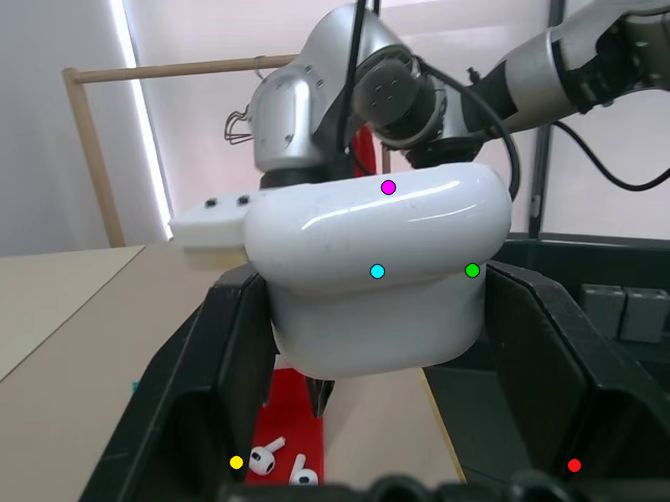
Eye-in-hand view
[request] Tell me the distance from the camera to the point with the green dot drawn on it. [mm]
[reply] 89
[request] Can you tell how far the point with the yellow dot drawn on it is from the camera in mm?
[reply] 70
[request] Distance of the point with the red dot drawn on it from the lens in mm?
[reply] 65
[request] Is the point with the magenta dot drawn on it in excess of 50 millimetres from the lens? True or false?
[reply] true
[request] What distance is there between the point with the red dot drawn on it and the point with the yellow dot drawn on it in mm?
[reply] 55
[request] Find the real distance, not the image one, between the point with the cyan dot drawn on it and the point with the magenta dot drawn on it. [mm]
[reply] 16
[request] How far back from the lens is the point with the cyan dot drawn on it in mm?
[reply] 78
